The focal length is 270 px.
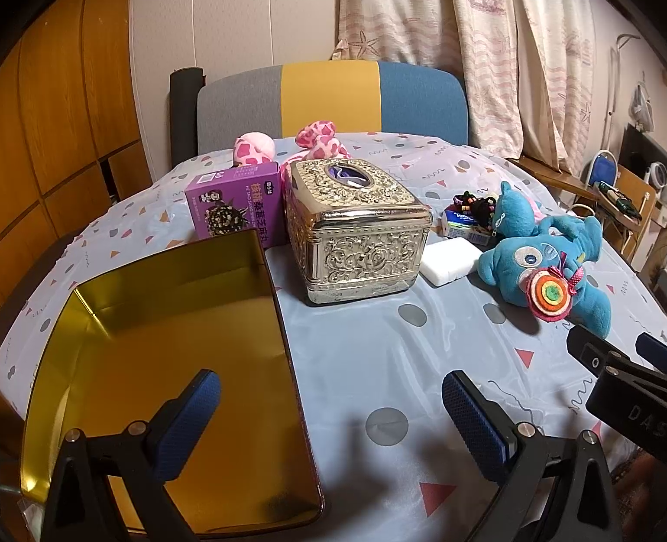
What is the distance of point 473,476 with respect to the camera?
12.5 centimetres

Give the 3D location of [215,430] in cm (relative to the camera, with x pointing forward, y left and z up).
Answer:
(16.0, 9.0, -11.9)

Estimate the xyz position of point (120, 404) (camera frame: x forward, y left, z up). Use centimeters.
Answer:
(16.5, 20.2, -11.9)

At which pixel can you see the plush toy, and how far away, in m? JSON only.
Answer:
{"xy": [545, 272], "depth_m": 0.223}

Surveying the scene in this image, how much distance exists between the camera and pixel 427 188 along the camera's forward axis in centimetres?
51.7

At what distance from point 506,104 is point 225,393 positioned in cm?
136.9

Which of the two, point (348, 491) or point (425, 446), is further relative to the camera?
point (425, 446)

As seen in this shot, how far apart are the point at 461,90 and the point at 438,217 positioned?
84.3cm

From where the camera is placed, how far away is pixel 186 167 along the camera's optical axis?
2.519ft

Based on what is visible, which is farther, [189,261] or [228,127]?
[228,127]

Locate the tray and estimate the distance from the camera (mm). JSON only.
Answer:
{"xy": [168, 337], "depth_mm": 230}

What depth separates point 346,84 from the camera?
83.4 cm

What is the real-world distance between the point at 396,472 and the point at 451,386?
3.81 inches

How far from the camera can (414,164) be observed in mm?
617

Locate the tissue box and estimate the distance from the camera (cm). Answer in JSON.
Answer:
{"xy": [358, 232], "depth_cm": 21.8}

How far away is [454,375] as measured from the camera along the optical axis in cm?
9.5

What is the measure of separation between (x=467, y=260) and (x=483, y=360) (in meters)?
0.134

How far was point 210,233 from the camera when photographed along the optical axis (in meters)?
0.315

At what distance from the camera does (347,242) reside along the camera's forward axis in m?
0.220

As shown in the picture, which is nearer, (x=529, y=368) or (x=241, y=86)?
(x=529, y=368)
